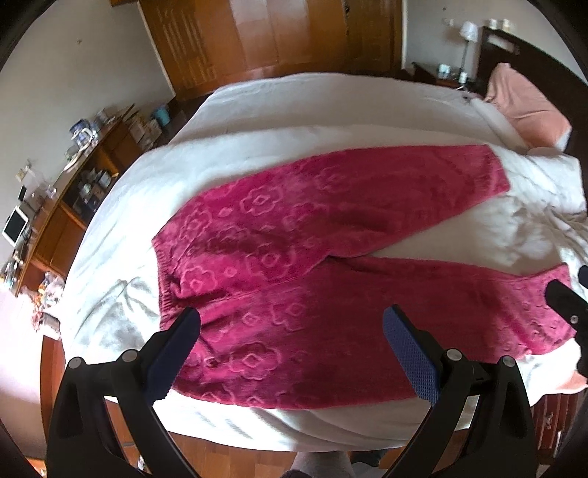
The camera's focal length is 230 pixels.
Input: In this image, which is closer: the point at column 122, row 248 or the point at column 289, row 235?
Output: The closer one is the point at column 289, row 235.
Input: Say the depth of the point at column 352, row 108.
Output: I'd say 893 mm.
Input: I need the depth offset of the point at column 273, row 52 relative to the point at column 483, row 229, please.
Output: It's 1511 mm deeper.
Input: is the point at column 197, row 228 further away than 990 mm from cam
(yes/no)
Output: No
